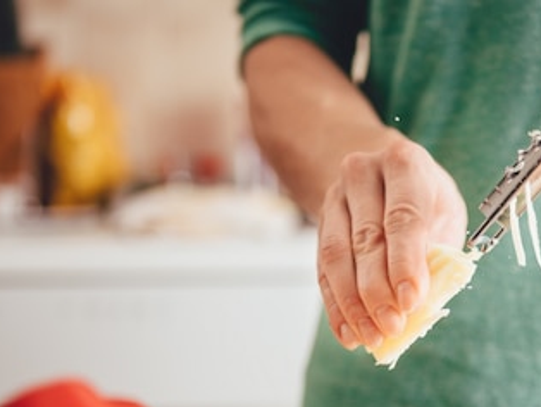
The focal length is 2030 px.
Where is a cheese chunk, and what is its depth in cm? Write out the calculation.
Position in the image: (435, 300)
Opposite edges: (385, 364), (464, 252)
Apparent size = √((464 − 385)² + (364 − 252)²) = 137 px
True size ≈ 7.5 cm
Distance from the camera = focal length × true size / apparent size = 2030 × 7.5 / 137 = 111.1 cm
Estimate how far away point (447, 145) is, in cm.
141.0
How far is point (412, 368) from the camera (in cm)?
139.2
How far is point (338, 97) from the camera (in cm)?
136.7
